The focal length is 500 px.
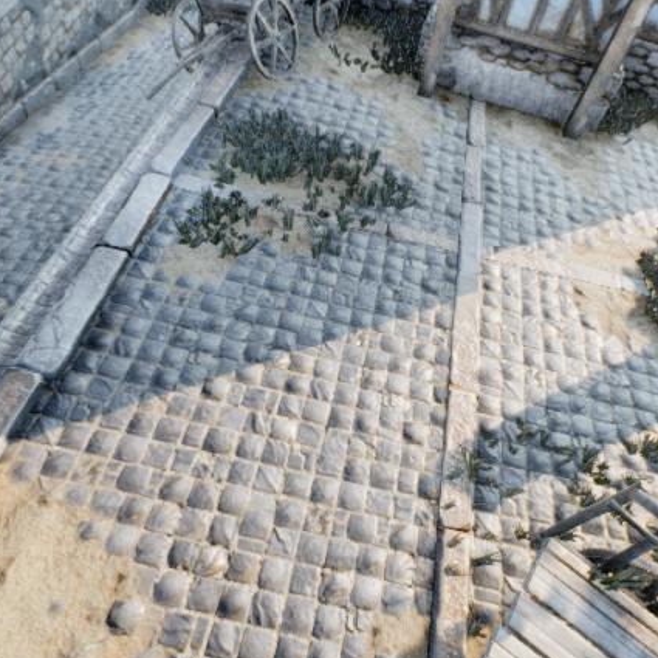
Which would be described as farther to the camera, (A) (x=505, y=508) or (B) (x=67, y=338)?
(B) (x=67, y=338)

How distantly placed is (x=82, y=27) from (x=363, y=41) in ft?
23.9

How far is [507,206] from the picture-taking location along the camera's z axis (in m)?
7.08

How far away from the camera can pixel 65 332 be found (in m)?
5.00

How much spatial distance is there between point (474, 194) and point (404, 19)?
5.07m

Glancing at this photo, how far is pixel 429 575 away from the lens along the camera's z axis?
403 cm

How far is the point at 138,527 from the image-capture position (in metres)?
4.09

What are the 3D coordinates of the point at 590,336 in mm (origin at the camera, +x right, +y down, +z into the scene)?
(3162, 100, 5757)

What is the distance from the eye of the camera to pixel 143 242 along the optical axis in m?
5.97

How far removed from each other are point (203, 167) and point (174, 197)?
701 millimetres

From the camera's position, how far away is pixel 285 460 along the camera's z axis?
14.9 ft

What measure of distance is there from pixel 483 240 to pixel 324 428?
3.54 meters

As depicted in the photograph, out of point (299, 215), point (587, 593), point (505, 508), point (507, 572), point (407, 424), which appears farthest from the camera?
point (299, 215)

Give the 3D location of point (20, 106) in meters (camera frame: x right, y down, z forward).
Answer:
(-5.79, -4.20, 9.97)

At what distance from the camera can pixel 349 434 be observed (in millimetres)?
4734

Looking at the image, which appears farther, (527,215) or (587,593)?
(527,215)

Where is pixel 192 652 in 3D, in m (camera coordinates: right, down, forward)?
(-0.98, 2.36, 3.60)

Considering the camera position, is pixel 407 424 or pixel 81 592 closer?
pixel 81 592

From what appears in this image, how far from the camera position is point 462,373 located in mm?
5199

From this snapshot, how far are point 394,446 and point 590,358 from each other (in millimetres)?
2688

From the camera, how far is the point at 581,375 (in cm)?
540

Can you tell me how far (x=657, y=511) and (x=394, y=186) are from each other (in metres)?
5.27

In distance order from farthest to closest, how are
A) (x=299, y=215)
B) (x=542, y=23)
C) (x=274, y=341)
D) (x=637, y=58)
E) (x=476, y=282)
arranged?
(x=637, y=58) → (x=542, y=23) → (x=299, y=215) → (x=476, y=282) → (x=274, y=341)
